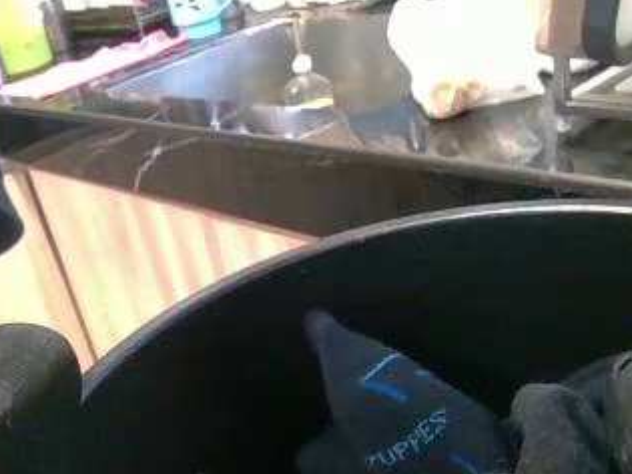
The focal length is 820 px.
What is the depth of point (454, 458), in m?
0.253
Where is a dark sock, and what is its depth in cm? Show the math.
Location: (422, 438)
Endpoints: (346, 439), (435, 377)
Apparent size = √((435 - 346)² + (439 - 377)²) = 108 px
Real size ≈ 3.8 cm
Distance from the camera = focal length × real size / apparent size = 820 × 3.8 / 108 = 28.9 cm
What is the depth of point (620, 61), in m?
0.547
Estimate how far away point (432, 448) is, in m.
0.261
